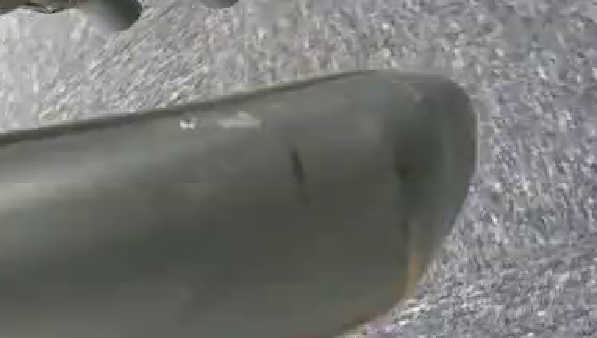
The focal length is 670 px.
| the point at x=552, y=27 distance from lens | 56.5 cm |
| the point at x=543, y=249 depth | 56.0 cm |
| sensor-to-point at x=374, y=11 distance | 65.6 cm |
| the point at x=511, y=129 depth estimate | 57.9 cm |
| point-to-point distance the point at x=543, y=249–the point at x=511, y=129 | 10.0 cm |
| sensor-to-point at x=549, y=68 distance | 56.5 cm |
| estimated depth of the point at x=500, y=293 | 57.7 cm |
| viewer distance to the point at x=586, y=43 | 54.9 cm |
